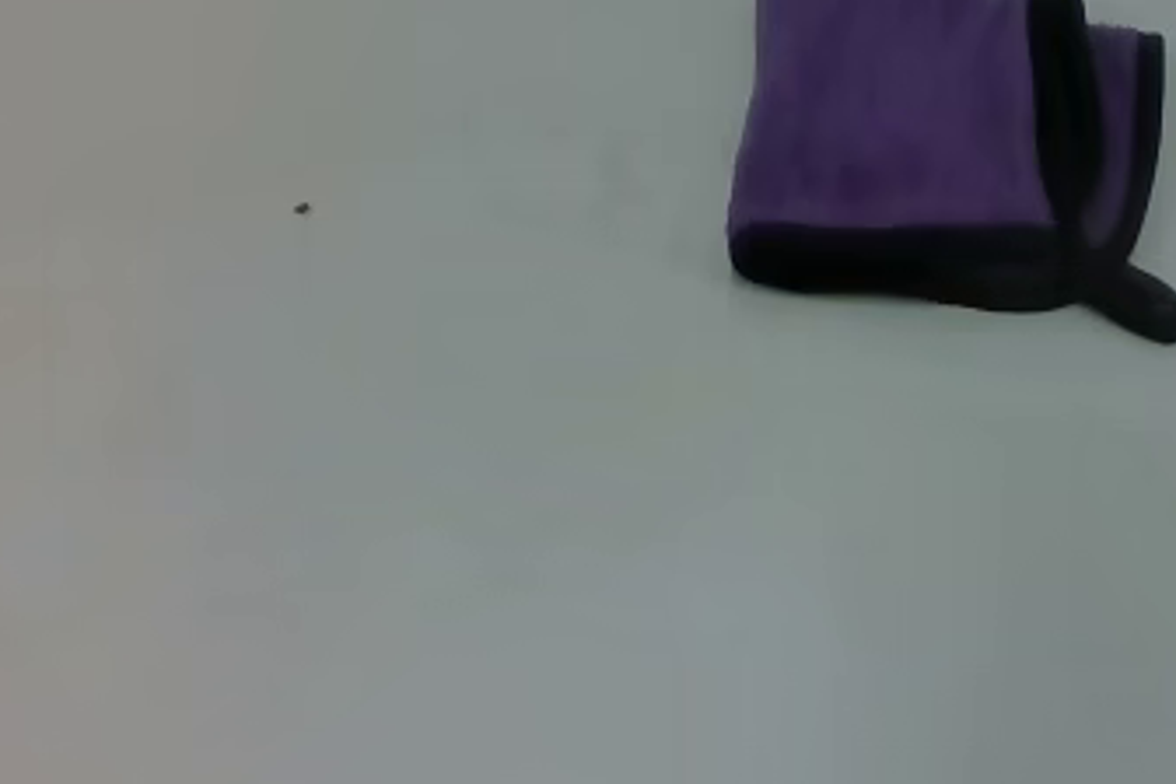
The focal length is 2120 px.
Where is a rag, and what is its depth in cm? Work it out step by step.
Location: (936, 138)
Opposite edges: (748, 111), (1157, 163)
Span in the image = sqrt((1157 - 748)**2 + (163 - 111)**2) = 412 px
Physical span ~ 11.6 cm
Distance from the camera = focal length * physical span / span in the image = 2120 * 11.6 / 412 = 59.7 cm
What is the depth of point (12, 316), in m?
0.571
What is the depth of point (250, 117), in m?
0.610
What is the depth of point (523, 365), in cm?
56.7
